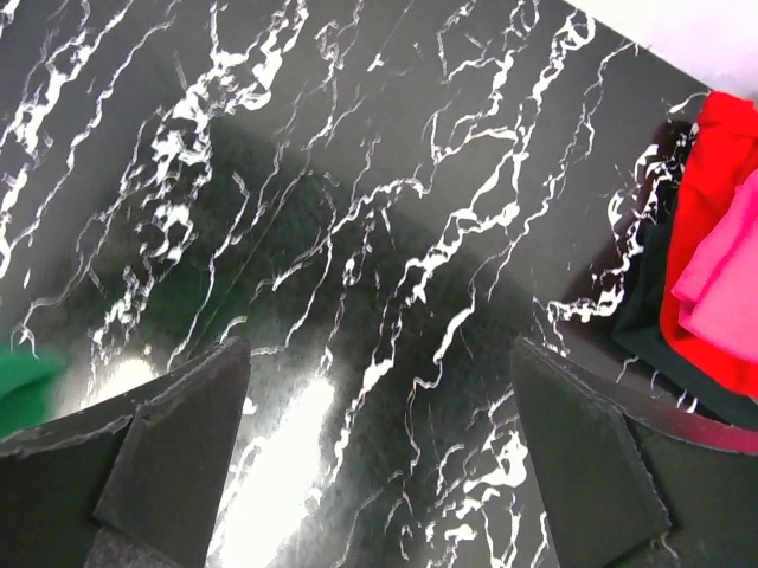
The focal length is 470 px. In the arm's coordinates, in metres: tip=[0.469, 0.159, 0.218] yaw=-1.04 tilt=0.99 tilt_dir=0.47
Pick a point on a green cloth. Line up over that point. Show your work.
Green cloth: at (27, 375)
Spot straight below the gripper: (359, 346)
Error right in the picture: about -0.239 m
Error up in the picture: about -0.020 m
Picture right, in the arm's axes = (cos(yaw), sin(yaw)) = (cos(-1.04), sin(-1.04)) = (0.506, -0.862)
Picture up, in the arm's axes = (-sin(yaw), cos(yaw)) = (0.862, 0.506)
Move = error right * picture right + error up * picture up = -0.239 * (0.506, -0.862) + (-0.020) * (0.862, 0.506) = (-0.138, 0.196) m
Target = tip + move = (0.469, 0.159) + (-0.138, 0.196) = (0.331, 0.355) m
Length of the move = sqrt((-0.138)^2 + 0.196^2) = 0.240 m
Lined up before the move (within 0.02 m)? 0.240 >= 0.02, so no
